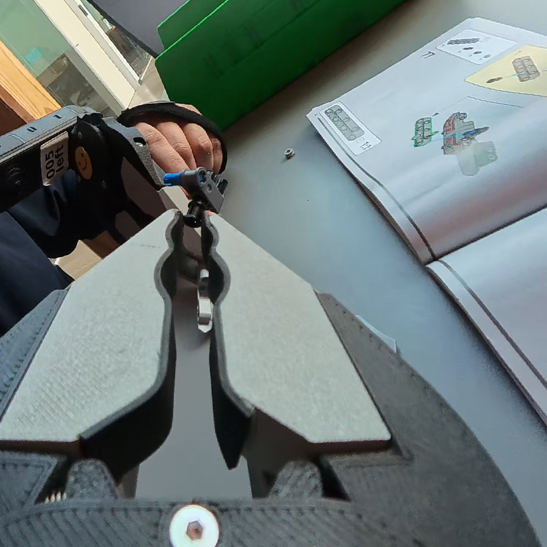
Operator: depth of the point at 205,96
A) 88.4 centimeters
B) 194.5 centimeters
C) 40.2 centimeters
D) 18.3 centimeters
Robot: C
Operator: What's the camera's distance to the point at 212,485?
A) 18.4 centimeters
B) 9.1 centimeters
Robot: A
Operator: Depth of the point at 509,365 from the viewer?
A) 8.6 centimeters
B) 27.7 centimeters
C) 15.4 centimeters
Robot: C
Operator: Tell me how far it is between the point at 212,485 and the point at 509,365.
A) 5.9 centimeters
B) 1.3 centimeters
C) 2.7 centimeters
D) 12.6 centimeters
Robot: D
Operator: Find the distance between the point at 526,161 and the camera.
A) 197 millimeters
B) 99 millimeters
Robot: A
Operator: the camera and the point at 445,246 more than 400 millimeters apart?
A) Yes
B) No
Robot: B
